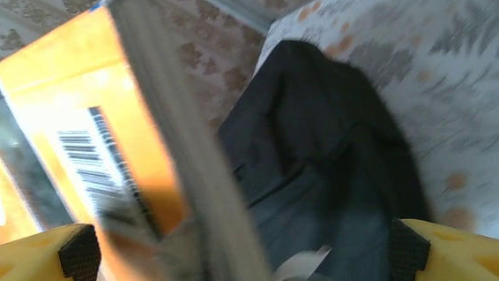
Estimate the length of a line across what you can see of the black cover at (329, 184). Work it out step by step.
Actual size ~ 18.0 cm
Edges: (253, 216), (410, 152)
Size in pixels = sqrt((410 - 253)**2 + (216 - 152)**2) = 170 px
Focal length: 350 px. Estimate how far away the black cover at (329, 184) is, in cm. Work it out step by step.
Distance from the camera = focal length * actual size / size in pixels = 350 * 18.0 / 170 = 37.1 cm
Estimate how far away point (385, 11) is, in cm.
50.8
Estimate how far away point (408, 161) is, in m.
0.344
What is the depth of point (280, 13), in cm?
88.3
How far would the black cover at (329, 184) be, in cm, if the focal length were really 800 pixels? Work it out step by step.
Distance from the camera = focal length * actual size / size in pixels = 800 * 18.0 / 170 = 84.7 cm
